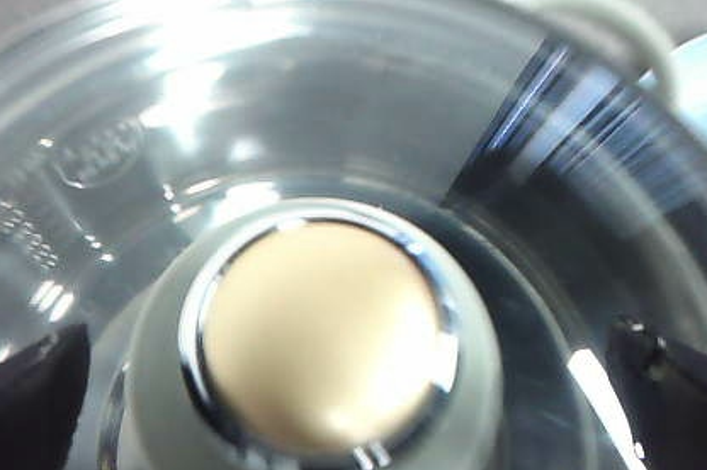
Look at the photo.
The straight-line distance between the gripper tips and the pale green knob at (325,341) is 0.3 in.
